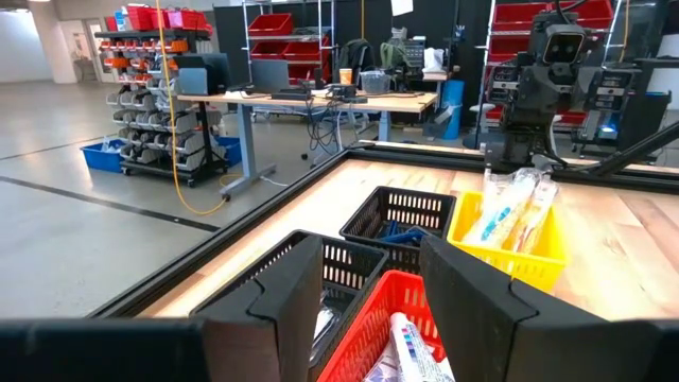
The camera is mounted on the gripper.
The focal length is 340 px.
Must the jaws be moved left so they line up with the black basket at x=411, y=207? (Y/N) N
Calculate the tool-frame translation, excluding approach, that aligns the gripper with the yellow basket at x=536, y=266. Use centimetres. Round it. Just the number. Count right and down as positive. (+17, +12)
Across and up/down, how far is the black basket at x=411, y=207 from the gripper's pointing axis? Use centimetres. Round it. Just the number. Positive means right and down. (+9, +13)
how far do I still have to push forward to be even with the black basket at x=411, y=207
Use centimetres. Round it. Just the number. 36
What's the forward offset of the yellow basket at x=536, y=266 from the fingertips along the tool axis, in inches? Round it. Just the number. 7
